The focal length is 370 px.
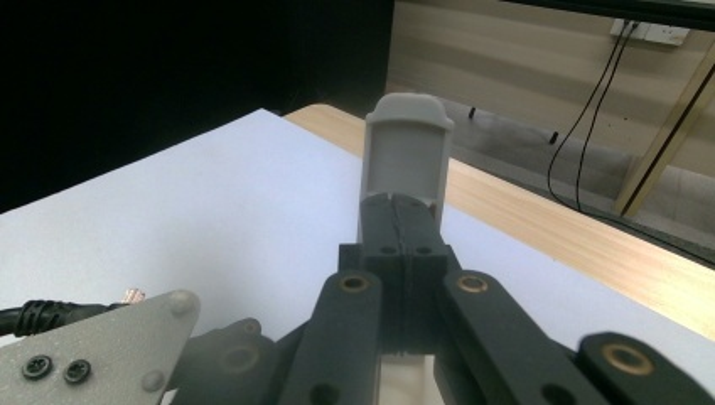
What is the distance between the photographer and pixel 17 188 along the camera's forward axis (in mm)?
592

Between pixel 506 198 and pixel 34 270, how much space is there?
0.430 meters

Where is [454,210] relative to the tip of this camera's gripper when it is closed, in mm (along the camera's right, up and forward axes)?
(82, -1, 231)

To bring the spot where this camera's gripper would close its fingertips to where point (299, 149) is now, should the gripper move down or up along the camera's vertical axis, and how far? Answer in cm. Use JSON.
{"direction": "up", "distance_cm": 6.7}

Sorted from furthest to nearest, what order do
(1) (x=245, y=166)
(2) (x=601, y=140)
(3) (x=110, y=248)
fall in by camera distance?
(2) (x=601, y=140) > (1) (x=245, y=166) > (3) (x=110, y=248)

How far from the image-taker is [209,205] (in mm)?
349

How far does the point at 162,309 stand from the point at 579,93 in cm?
140.0

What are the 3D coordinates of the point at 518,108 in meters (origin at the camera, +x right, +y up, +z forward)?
(0.587, 0.338, 1.326)

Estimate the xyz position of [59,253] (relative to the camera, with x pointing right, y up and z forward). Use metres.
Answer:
(-0.246, -0.043, 0.301)

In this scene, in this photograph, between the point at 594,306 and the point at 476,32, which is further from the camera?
the point at 476,32

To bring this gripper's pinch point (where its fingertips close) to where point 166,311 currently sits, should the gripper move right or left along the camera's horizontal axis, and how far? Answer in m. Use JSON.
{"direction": "left", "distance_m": 0.047}

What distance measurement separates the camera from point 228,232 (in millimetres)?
321

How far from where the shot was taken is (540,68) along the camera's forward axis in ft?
3.984

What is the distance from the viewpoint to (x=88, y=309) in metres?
0.097

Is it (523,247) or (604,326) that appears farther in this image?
(523,247)

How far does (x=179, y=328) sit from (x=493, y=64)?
142.3 centimetres

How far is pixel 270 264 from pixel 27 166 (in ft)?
1.838

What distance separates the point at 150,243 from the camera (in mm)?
310

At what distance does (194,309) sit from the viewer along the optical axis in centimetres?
7.5

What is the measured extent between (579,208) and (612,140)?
25.9cm

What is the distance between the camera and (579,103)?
1199 mm

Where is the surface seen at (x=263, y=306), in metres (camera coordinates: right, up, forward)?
(-0.067, -0.075, 0.264)

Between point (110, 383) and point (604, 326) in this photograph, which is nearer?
point (110, 383)

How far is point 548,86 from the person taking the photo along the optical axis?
1.227m

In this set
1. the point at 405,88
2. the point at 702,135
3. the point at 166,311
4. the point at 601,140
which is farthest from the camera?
the point at 405,88

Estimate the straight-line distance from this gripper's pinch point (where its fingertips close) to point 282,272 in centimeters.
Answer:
19.4

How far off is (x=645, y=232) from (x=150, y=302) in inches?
62.25
